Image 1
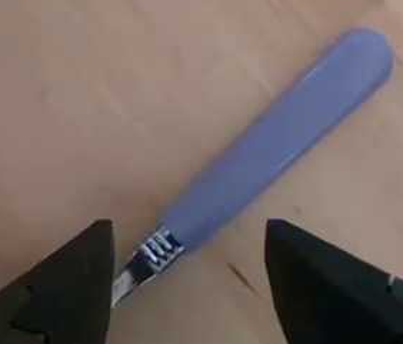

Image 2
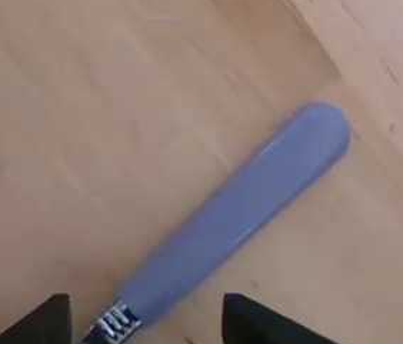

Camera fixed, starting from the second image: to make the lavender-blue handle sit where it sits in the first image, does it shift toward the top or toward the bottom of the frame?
toward the top
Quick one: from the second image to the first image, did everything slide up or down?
up
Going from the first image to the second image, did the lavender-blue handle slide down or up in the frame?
down
